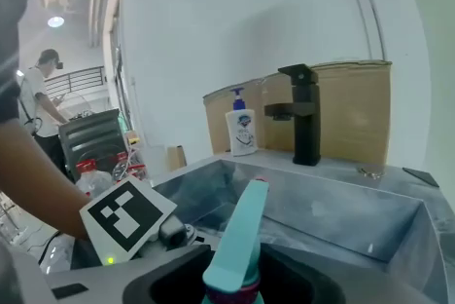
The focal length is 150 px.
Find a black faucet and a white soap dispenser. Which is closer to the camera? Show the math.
Black faucet: at (305, 111), depth ≈ 20.0 cm
White soap dispenser: at (240, 121), depth ≈ 36.0 cm
Depths: 20.0 < 36.0
Closer to the camera: black faucet
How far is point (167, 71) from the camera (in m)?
0.745
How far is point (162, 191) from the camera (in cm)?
29.8
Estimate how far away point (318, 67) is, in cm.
26.5
